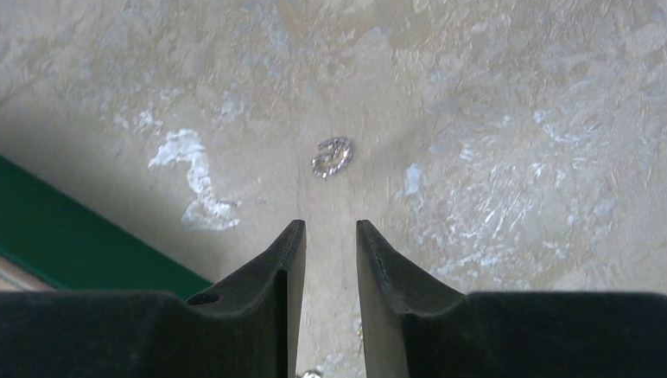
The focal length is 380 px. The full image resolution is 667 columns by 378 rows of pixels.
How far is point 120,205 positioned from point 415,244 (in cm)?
16.5

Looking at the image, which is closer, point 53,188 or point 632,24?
point 632,24

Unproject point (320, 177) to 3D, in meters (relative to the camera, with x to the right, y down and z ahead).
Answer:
(-0.007, -0.006, 0.197)

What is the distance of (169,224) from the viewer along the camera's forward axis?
21.0 cm

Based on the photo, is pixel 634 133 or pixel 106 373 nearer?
pixel 106 373

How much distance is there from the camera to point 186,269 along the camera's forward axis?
8.42 inches

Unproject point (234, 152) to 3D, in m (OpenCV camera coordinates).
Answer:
(-0.052, -0.019, 0.199)

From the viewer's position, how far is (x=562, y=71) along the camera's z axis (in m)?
0.176

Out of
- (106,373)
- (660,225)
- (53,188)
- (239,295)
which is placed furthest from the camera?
(53,188)

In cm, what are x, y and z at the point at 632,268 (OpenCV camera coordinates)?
(15.6, 4.1, 19.3)

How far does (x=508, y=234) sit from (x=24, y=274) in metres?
0.224

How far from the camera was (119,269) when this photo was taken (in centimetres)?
18.6

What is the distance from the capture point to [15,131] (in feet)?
0.679

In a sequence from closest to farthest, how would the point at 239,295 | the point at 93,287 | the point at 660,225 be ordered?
the point at 239,295 → the point at 93,287 → the point at 660,225

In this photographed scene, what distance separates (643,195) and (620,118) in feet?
0.134

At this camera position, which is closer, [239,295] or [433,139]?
[239,295]

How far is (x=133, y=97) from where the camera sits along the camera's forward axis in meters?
0.197

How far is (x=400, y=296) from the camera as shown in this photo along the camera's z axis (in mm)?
74

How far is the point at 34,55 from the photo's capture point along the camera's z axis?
7.77 inches

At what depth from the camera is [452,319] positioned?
0.041 m

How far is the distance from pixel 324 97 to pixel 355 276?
0.319 ft

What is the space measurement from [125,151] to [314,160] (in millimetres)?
104

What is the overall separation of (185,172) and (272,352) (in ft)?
0.503
